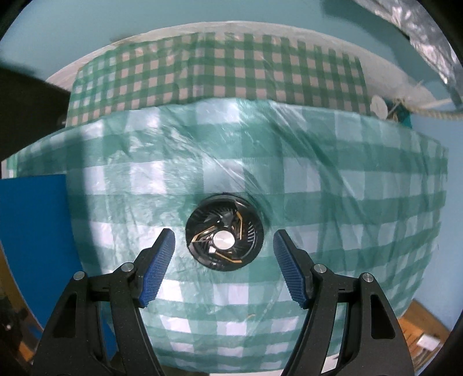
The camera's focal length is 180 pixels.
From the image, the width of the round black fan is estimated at 6 centimetres.
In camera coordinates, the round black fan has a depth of 12 centimetres.
